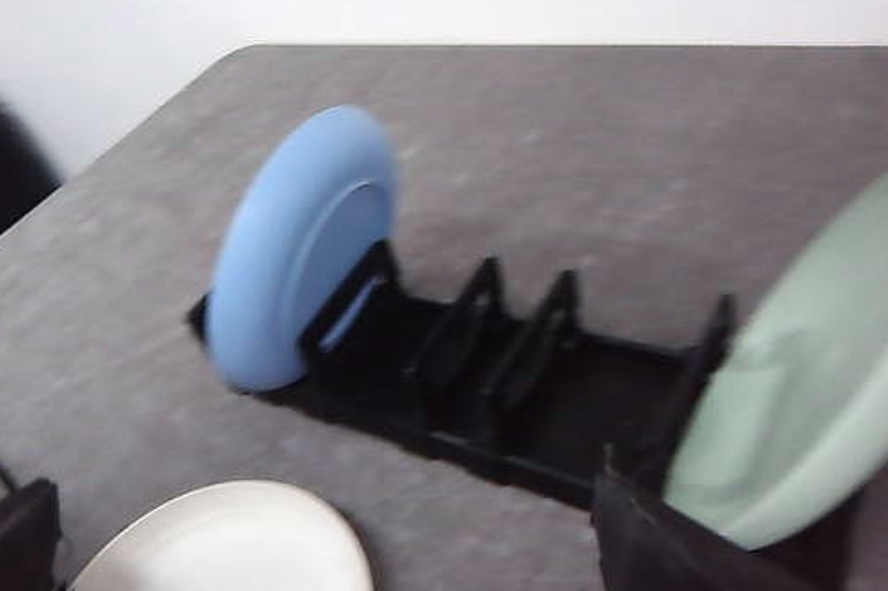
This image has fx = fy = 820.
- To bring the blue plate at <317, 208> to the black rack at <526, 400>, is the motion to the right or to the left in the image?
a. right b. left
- a
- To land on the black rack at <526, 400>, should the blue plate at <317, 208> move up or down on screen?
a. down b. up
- a
